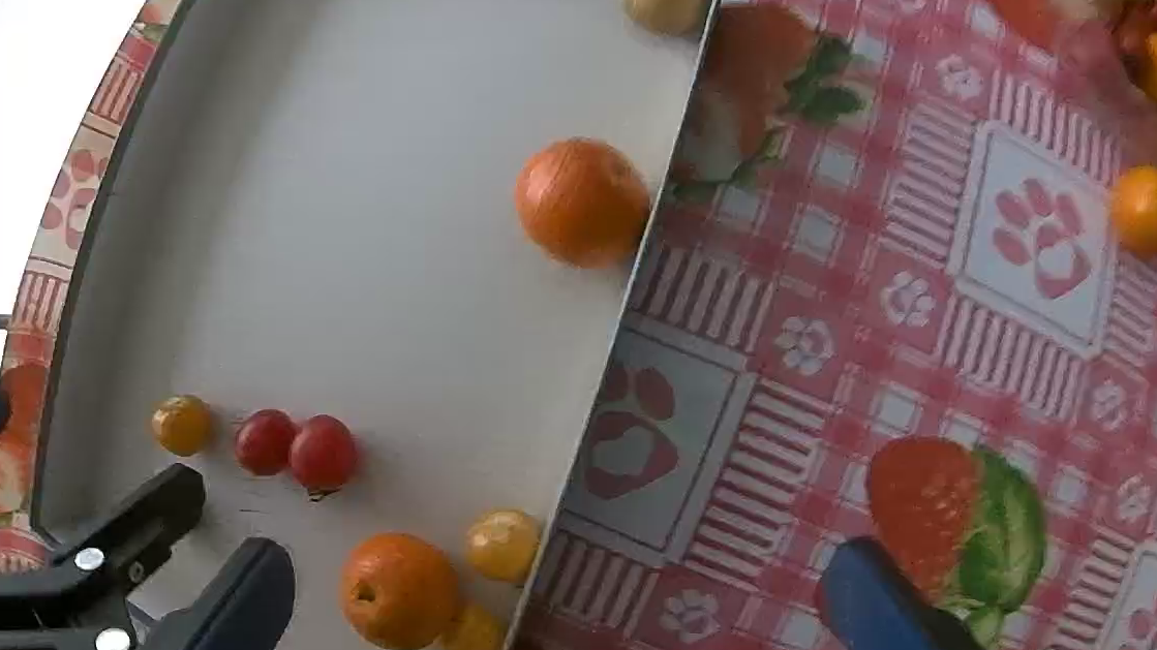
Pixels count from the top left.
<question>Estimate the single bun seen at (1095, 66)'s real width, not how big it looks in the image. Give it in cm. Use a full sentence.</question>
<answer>The camera can't see the single bun from here.</answer>
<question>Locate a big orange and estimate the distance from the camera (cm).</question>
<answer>(581, 199), 18.0 centimetres</answer>
